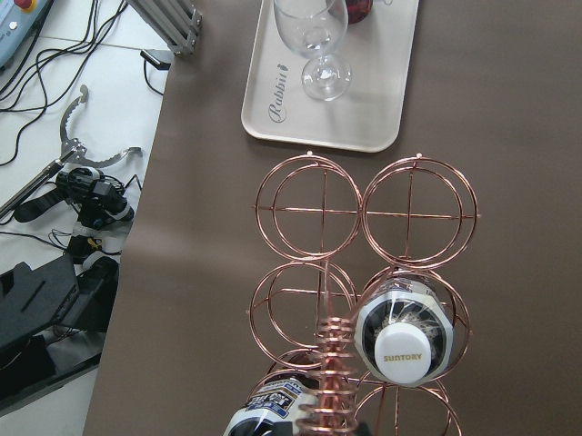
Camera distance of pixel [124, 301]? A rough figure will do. Maybe 62 centimeters.
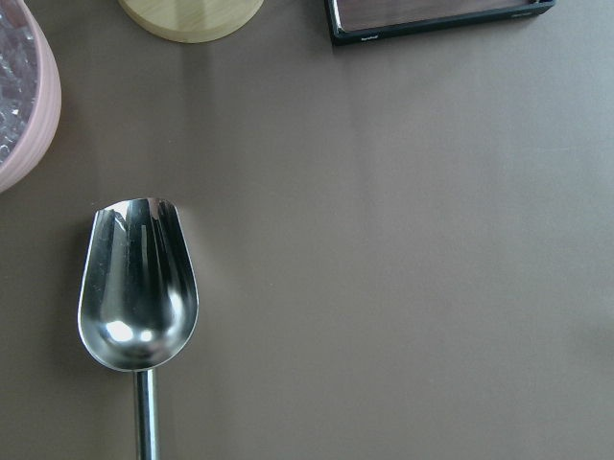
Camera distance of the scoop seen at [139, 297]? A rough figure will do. Maybe 38 centimeters.
